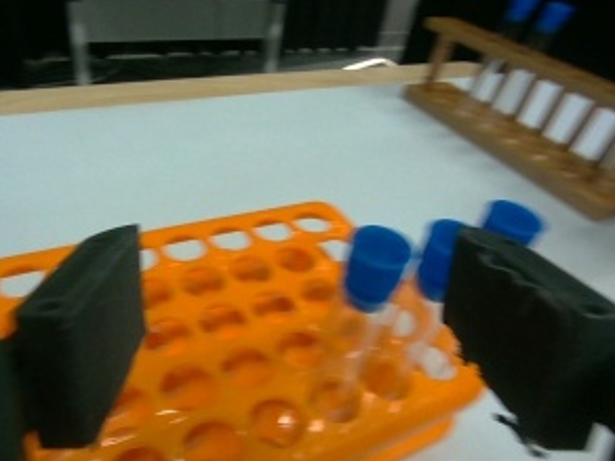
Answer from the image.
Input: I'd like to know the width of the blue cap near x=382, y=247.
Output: 0.012 m
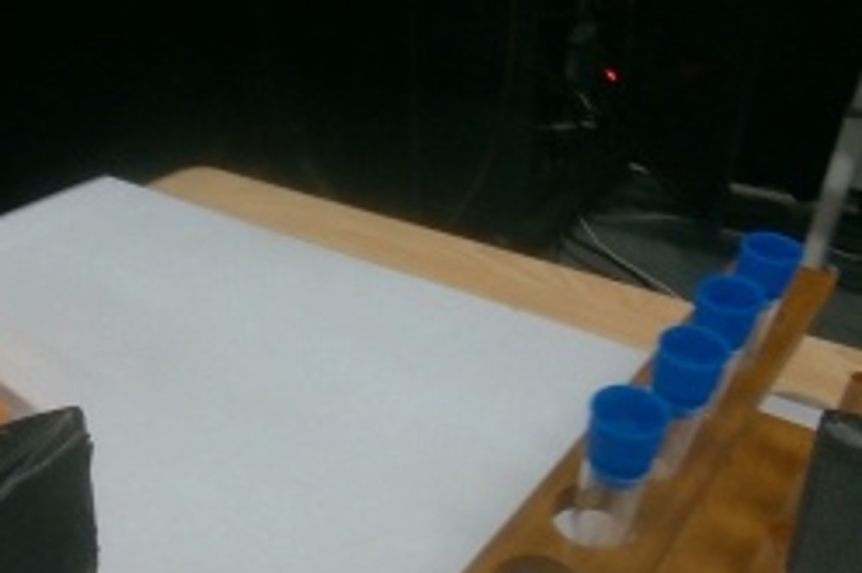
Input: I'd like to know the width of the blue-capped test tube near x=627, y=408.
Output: 0.013 m
